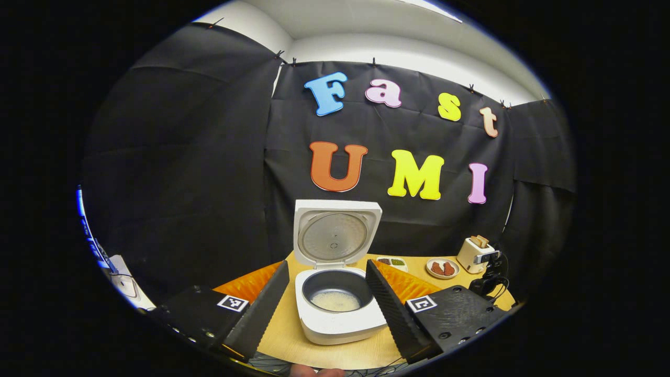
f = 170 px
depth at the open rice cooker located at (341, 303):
39.5 centimeters.
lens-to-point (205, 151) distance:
53.1 centimeters.
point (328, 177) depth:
89.8 centimeters.
